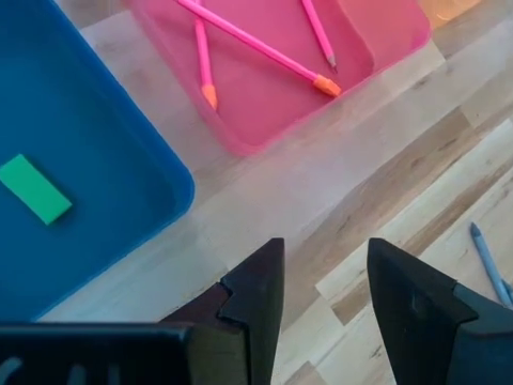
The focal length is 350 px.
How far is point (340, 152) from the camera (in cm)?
30.7
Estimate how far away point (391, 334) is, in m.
0.087
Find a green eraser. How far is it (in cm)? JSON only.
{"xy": [31, 189], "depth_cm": 23.1}
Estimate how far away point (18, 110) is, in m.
0.238
